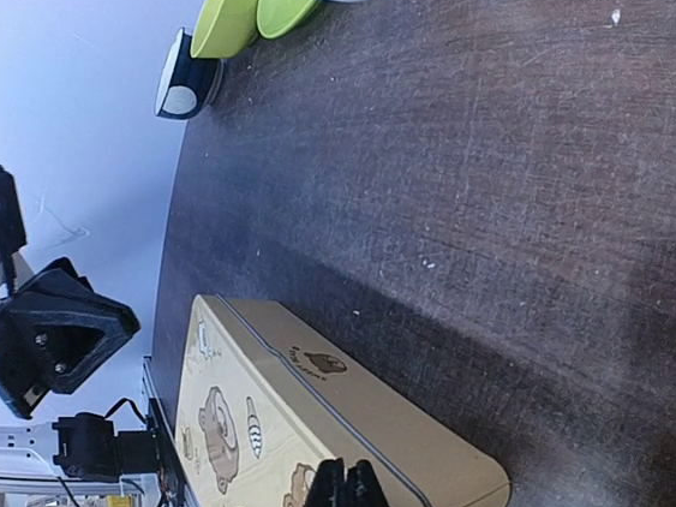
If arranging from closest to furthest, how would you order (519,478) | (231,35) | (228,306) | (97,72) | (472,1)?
(519,478) < (472,1) < (228,306) < (231,35) < (97,72)

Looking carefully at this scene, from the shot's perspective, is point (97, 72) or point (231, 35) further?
point (97, 72)

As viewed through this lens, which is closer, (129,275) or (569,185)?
(569,185)

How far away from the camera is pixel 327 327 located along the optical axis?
0.21m

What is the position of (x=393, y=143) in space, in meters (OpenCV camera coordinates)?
(0.025, -0.050, 0.179)

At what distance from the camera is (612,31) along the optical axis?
0.10m

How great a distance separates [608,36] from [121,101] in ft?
2.16

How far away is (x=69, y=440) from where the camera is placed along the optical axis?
1.302ft

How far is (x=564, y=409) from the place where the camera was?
0.10 m

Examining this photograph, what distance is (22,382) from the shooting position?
0.609ft

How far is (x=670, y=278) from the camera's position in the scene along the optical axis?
0.266ft

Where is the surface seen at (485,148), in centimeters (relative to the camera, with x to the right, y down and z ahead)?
(5.3, -3.8, 13.7)

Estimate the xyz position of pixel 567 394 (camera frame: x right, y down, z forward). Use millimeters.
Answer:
(67, 41, 101)

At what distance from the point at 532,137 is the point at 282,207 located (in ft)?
0.57

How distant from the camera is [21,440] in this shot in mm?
360

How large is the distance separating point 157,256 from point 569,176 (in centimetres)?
65.4

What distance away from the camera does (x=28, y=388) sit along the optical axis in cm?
18.9

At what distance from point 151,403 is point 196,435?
0.42 meters

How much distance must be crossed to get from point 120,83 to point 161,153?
0.14 m

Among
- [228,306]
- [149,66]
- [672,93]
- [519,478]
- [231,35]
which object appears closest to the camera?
[672,93]

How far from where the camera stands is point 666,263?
82 mm

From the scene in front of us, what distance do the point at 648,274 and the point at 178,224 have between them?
0.53m

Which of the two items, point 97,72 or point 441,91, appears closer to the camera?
point 441,91
